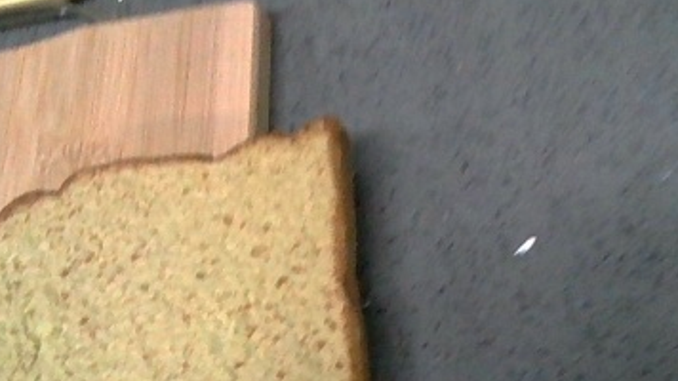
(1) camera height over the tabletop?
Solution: approximately 25.1cm
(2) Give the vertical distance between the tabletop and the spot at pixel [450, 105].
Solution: approximately 0.0cm
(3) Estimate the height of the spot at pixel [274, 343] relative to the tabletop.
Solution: approximately 3.1cm
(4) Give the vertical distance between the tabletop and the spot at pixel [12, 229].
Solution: approximately 3.2cm
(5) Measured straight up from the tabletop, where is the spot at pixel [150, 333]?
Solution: approximately 3.1cm
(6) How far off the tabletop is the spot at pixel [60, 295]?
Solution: approximately 3.1cm
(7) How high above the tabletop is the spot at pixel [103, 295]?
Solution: approximately 3.1cm
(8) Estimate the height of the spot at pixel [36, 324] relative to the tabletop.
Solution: approximately 3.1cm
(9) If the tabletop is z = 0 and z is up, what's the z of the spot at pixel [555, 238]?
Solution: approximately 0.0cm
